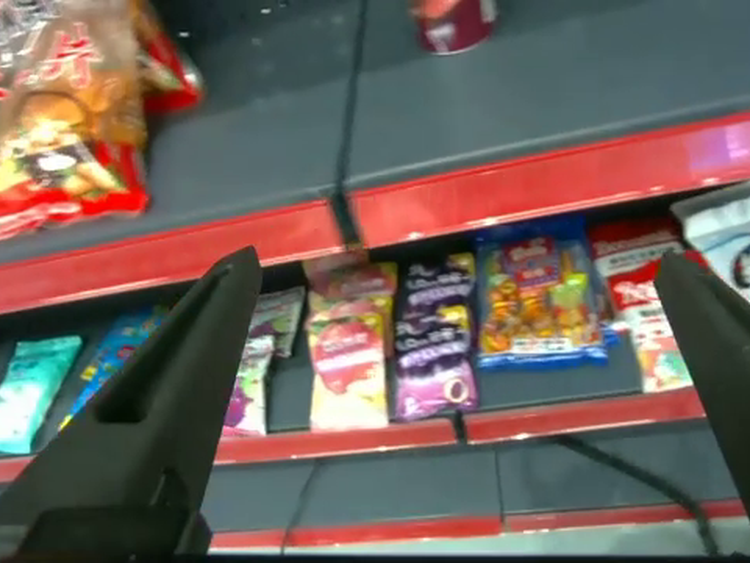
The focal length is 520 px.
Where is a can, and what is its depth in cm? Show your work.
Position in the image: (457, 30)
Edge pixels: (417, 27), (492, 27)
Size in the image = 492 − 417 = 75 px
Real size ≈ 6.0 cm
Depth = focal length × real size / size in the image = 520 × 6.0 / 75 = 41.6 cm
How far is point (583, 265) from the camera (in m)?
0.720
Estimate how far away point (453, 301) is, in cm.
75.3
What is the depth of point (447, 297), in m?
0.761
